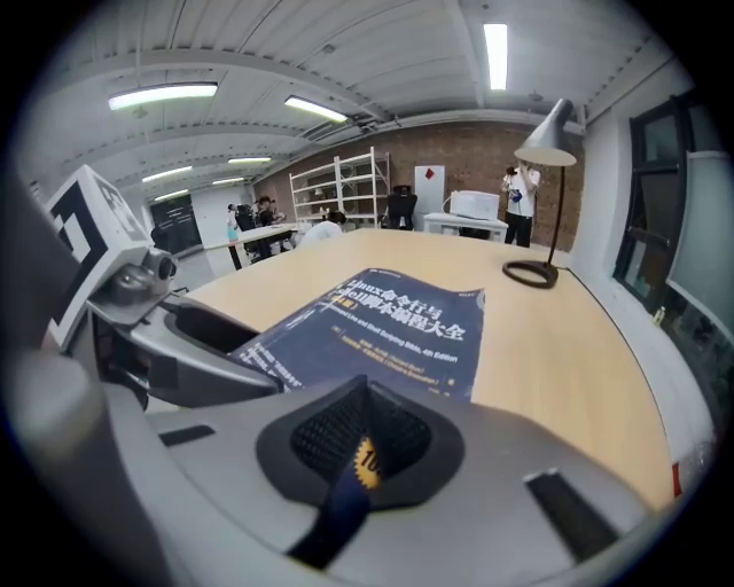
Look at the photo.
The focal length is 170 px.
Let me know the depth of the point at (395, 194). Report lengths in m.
~2.44 m
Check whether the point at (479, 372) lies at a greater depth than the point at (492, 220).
no
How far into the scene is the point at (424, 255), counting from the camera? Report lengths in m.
~0.52 m
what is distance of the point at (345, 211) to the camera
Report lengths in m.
~4.35 m
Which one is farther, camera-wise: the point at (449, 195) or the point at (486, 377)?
the point at (449, 195)
